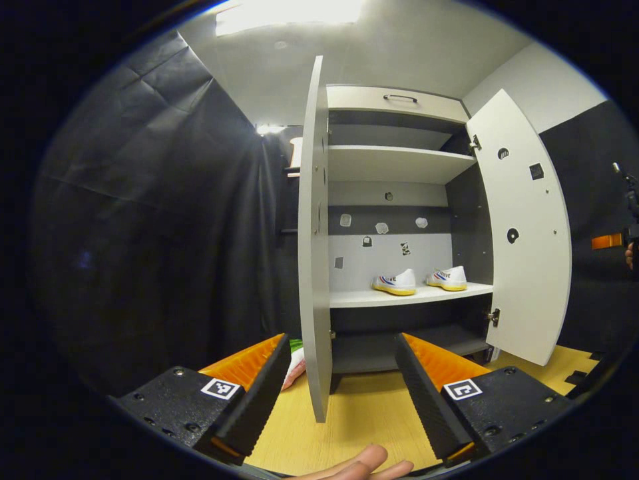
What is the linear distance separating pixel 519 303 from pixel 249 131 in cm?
144.3

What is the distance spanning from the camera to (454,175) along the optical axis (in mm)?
599

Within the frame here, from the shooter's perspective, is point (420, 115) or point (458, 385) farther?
point (420, 115)

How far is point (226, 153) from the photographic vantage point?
2.773ft

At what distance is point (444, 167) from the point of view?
548 millimetres

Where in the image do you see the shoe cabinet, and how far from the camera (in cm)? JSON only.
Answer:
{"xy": [395, 107], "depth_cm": 49.1}

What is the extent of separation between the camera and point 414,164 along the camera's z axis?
0.560m

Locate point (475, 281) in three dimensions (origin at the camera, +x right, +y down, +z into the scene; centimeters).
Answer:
(48.3, 14.7, 52.2)

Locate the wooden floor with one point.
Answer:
(358,413)

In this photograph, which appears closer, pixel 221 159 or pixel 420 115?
pixel 420 115

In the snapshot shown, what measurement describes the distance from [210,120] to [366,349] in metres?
1.082

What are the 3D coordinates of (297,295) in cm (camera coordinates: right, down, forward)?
(-11.5, 32.1, 105.0)

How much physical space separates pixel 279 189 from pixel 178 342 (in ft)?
2.993

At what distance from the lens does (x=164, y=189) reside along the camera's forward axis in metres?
0.497

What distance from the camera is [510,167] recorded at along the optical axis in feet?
1.044

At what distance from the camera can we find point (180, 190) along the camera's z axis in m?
0.575

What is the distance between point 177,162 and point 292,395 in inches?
33.31

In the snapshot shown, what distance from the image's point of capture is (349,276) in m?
0.730

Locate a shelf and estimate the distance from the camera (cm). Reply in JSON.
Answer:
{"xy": [411, 295], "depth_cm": 48.0}

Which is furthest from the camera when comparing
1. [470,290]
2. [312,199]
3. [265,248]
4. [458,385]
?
[265,248]
